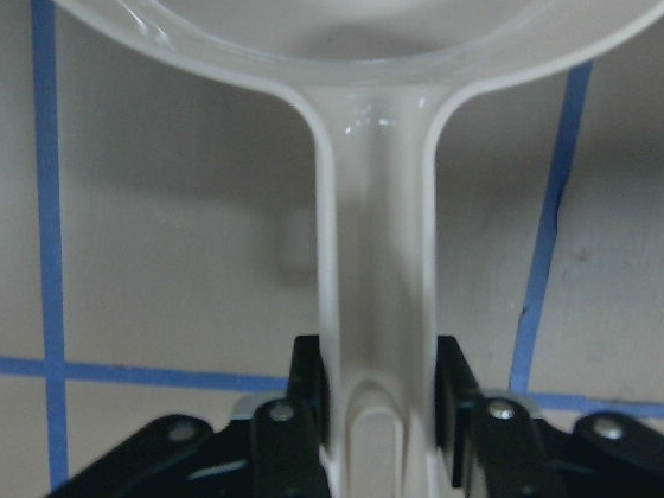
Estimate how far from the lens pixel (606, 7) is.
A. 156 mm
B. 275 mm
A
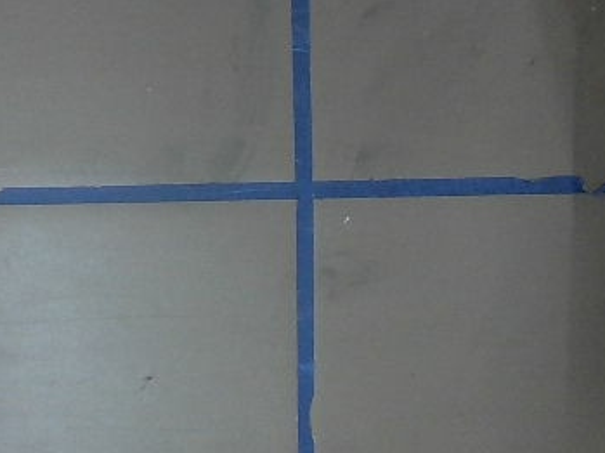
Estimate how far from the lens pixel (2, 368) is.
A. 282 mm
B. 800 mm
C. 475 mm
C
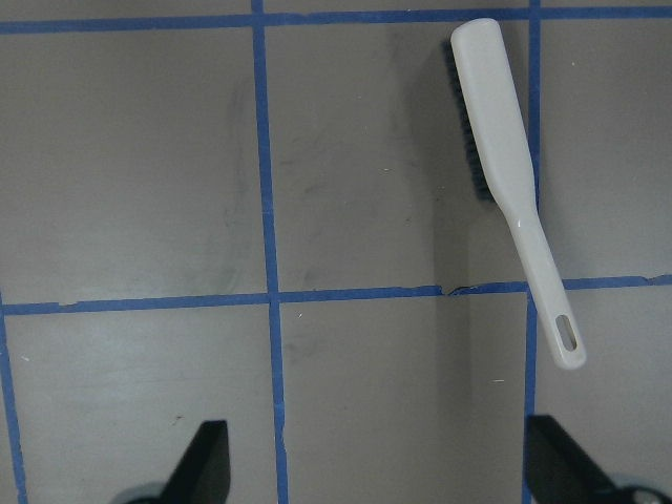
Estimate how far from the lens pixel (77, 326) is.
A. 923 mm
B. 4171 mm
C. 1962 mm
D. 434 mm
D
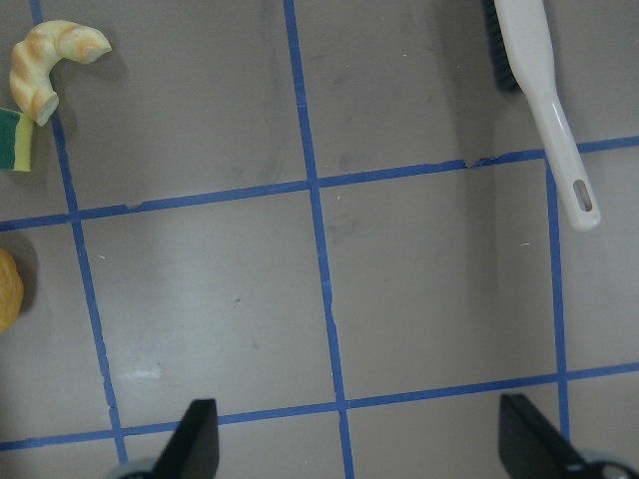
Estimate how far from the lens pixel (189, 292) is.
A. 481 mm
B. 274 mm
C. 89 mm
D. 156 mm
A
